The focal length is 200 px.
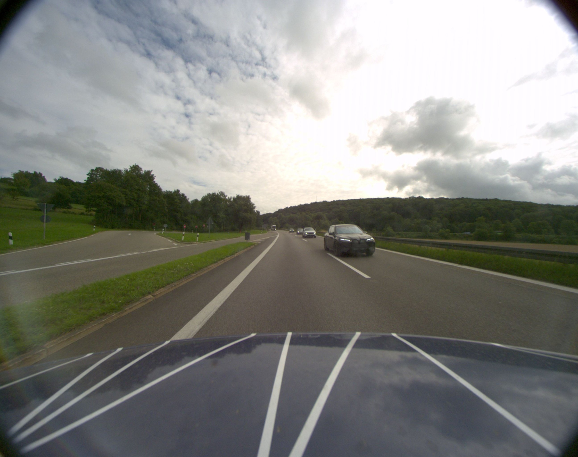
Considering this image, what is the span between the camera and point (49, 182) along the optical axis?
7625 centimetres

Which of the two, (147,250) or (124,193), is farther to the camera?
(124,193)

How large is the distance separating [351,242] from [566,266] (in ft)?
26.4

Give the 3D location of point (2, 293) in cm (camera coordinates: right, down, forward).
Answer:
(-784, 171, 553)

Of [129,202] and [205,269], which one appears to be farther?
[129,202]

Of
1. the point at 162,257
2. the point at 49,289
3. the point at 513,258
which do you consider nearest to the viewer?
the point at 49,289

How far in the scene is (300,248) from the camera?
16859 mm

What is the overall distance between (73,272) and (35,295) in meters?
3.35

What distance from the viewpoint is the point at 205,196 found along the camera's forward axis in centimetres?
7338

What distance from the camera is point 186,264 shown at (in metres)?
8.30

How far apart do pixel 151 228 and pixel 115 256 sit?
6119cm

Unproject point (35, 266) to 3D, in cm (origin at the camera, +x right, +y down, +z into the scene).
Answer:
(-1141, 161, 910)

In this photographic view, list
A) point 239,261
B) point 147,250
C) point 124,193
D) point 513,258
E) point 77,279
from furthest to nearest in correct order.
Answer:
point 124,193 → point 147,250 → point 239,261 → point 77,279 → point 513,258

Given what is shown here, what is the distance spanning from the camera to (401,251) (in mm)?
11926

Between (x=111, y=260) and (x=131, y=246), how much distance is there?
303 inches

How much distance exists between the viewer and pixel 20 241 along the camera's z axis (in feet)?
55.5

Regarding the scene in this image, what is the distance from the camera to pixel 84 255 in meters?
12.6

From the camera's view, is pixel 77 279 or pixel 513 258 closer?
pixel 513 258

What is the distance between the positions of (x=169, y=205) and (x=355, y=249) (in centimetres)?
6977

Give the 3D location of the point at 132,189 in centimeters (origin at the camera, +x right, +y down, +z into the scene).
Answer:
(-4085, -1073, 5269)

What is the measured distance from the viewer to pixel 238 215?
262ft

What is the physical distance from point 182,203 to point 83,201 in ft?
118

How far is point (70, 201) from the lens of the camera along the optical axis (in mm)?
79299
